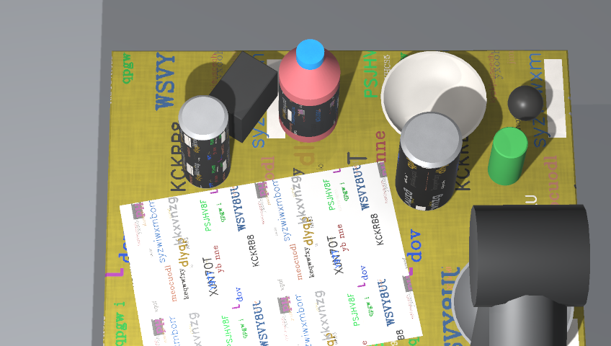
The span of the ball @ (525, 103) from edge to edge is 0.04 m.
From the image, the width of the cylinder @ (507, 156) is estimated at 0.04 m.
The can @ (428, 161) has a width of 0.06 m.
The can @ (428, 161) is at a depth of 2.43 m.
